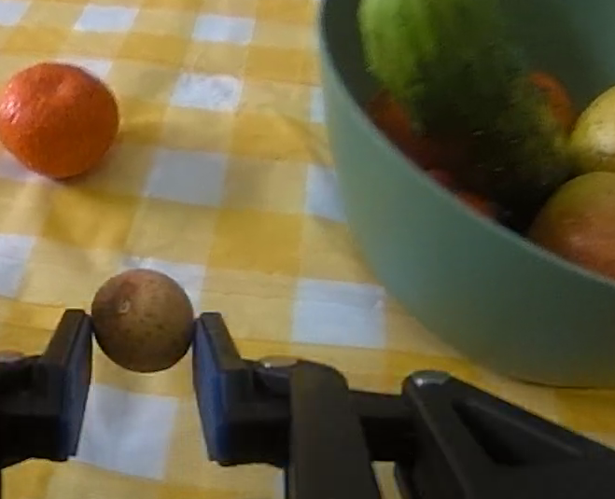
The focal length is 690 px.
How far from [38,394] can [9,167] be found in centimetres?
19.6

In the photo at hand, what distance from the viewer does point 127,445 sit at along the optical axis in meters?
0.20

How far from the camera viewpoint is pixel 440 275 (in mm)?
189

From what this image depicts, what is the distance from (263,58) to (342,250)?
124 mm

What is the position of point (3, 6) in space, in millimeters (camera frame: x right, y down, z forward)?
(-165, -134, 344)

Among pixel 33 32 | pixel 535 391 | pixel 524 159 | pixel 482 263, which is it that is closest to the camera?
pixel 482 263

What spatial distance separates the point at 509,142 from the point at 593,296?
0.06 m

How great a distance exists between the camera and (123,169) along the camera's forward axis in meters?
0.27

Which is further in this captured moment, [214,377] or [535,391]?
[535,391]

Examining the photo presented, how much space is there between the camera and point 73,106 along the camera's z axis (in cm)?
24.1

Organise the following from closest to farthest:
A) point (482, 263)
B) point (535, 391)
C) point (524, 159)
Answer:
point (482, 263), point (524, 159), point (535, 391)

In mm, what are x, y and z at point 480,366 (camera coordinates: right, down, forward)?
(59, 39, 229)

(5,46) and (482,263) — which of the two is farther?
(5,46)

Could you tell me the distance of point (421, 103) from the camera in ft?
0.56

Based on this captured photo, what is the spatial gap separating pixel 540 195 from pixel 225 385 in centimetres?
15.8

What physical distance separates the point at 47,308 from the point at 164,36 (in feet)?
0.56

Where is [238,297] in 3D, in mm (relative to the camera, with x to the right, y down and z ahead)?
(-23, 16, 239)

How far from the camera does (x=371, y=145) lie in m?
0.18

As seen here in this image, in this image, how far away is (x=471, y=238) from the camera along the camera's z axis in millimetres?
167

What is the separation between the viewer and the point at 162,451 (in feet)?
0.65

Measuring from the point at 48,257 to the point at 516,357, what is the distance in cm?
16.1

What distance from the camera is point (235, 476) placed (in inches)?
7.77

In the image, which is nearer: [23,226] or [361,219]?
[361,219]
